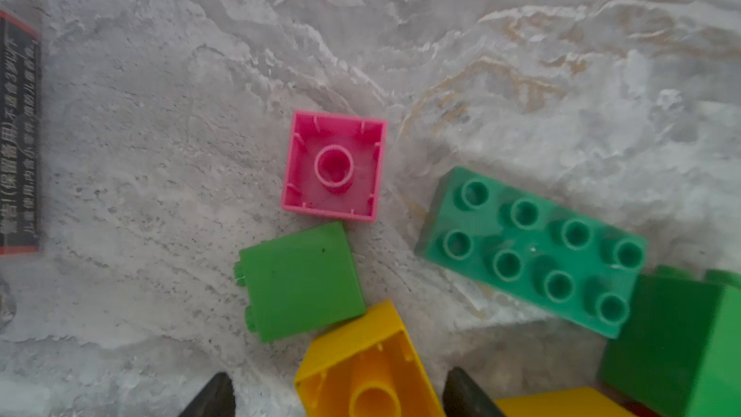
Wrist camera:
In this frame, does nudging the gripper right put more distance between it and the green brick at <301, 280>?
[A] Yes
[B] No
A
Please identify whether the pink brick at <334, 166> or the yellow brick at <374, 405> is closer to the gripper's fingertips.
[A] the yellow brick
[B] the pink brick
A
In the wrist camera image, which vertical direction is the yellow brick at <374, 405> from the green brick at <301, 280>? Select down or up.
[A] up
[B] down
B
